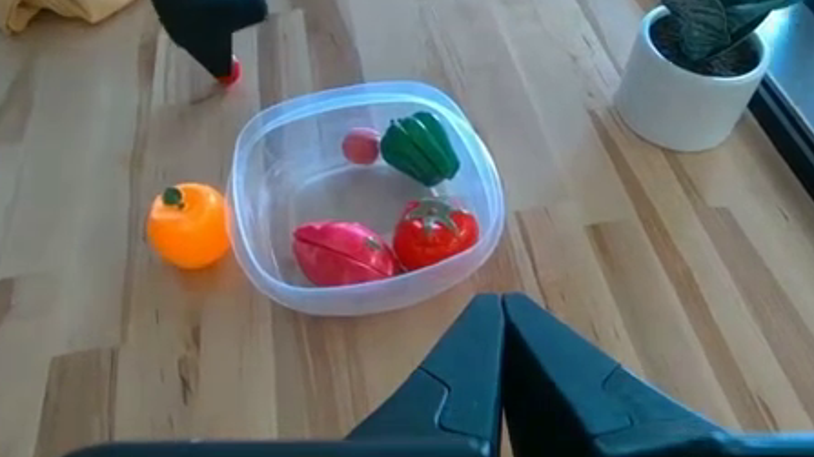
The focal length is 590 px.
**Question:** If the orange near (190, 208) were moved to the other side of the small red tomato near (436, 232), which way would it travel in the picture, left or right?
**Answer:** right

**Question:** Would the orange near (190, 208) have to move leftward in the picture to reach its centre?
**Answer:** no

